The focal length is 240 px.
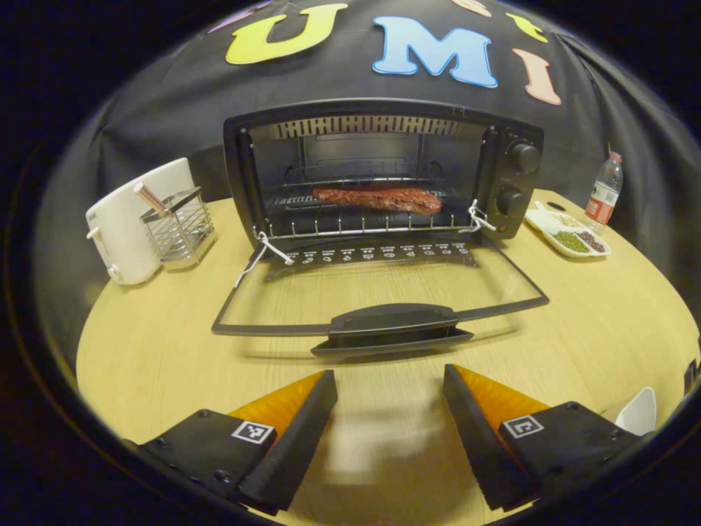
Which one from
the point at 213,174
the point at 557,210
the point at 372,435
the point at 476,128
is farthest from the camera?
the point at 213,174

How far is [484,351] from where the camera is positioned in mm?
159

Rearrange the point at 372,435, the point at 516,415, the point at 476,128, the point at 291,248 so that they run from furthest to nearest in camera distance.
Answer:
the point at 291,248 > the point at 476,128 > the point at 372,435 > the point at 516,415

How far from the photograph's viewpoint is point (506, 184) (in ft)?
0.68

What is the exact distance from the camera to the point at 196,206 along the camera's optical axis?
0.31 meters

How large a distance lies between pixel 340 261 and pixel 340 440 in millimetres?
199

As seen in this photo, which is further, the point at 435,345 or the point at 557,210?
the point at 557,210

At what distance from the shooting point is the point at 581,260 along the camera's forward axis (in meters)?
0.23

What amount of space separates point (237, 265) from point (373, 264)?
0.19 meters

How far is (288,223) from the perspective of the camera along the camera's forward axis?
28.3cm

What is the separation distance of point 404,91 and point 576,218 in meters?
0.56

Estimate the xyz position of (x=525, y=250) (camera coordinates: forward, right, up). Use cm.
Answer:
(26.8, 25.1, 2.3)

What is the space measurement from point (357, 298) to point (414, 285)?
60 millimetres

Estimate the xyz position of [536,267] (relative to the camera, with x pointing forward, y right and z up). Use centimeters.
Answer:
(23.7, 24.4, -0.5)

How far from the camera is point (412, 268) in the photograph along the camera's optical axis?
0.25 meters

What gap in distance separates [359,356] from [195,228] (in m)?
0.33

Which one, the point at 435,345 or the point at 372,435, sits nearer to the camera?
the point at 372,435

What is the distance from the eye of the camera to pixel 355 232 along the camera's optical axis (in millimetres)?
263

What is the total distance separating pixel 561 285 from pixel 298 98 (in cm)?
66.1

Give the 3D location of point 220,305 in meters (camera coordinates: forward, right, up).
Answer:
(0.238, -0.152, -0.053)

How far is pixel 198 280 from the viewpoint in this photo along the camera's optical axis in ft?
0.93

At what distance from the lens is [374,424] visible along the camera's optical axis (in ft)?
0.40

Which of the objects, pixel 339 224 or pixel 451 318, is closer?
pixel 451 318
